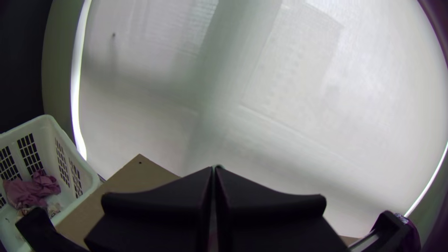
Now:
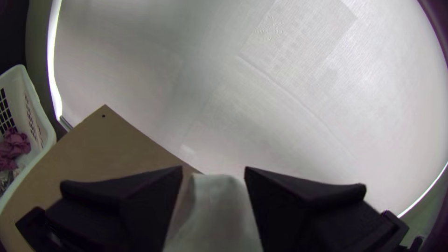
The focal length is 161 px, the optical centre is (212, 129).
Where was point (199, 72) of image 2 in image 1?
[214, 123]
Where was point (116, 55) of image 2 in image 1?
[145, 114]
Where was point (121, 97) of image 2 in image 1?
[151, 147]
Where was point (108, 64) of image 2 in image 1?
[138, 120]
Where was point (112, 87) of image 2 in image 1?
[142, 139]
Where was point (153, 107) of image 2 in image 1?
[180, 153]
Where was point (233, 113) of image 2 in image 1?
[243, 150]
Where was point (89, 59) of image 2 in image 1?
[118, 116]
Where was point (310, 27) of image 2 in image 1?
[287, 74]
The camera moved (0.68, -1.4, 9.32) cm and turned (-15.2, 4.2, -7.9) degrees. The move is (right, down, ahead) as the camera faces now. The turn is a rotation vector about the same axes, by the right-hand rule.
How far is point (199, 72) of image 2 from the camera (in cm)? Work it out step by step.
Same point in image 1: (214, 123)
Lens distortion: small
Corrected for the turn = (214, 123) rotated by (15.2, -4.2, 7.9) degrees = (206, 78)
Shift in x = 206 − 199 = 7 px, too small to triangulate
Depth ≈ 25.6 cm
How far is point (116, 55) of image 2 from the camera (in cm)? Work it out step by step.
Same point in image 1: (145, 114)
Lens distortion: too large to triangulate
Depth ≈ 26.7 cm
